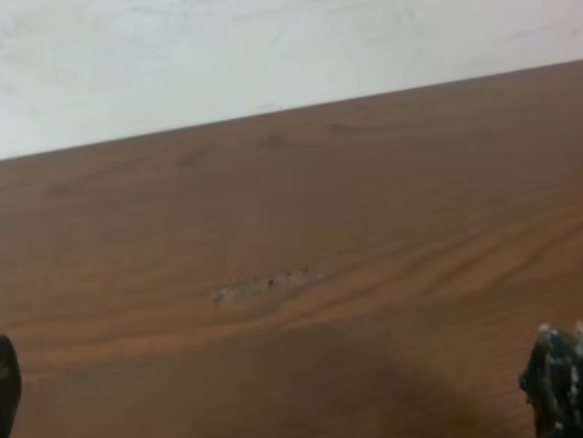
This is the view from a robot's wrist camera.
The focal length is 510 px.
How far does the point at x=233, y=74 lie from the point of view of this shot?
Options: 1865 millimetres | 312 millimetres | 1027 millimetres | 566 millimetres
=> 566 millimetres
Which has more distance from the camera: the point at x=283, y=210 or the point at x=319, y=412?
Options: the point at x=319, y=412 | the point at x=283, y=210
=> the point at x=283, y=210
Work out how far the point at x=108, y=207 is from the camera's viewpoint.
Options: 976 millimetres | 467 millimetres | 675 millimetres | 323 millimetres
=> 467 millimetres
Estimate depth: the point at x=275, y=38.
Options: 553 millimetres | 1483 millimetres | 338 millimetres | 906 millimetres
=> 553 millimetres
